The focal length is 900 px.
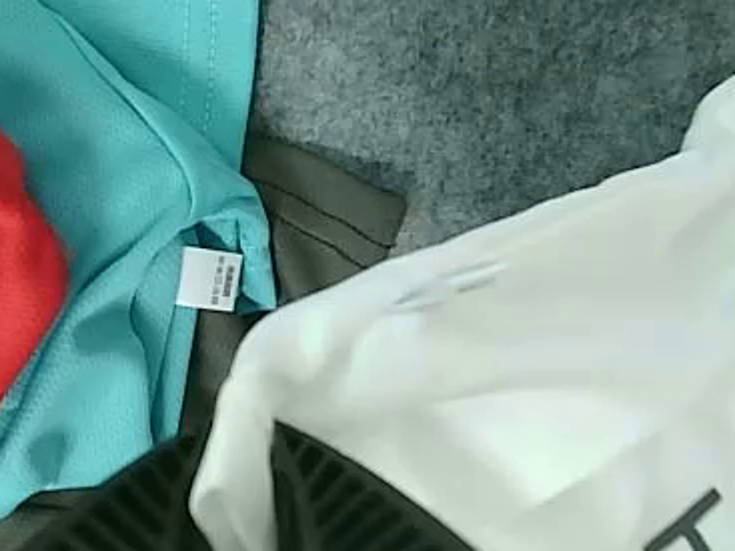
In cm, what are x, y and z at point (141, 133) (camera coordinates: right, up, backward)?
(-4.7, 3.0, -18.6)

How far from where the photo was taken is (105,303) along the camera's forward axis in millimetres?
182

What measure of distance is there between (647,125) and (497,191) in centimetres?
3.7

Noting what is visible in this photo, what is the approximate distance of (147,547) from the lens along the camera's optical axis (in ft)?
0.33

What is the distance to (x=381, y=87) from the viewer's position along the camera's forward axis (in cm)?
21.4

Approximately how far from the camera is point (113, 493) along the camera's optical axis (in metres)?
0.11

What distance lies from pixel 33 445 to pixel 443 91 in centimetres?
12.0

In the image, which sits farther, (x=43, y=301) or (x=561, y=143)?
(x=561, y=143)

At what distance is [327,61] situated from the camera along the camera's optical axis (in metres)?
0.21

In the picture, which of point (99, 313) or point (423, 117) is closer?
point (99, 313)

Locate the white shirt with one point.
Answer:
(563,389)

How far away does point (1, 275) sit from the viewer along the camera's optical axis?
0.518 feet

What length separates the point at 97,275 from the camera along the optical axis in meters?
0.18

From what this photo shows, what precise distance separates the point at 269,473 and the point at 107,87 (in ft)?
0.33

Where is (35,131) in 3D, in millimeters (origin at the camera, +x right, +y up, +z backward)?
(-67, 29, -179)

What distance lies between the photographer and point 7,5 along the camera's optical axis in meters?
0.19
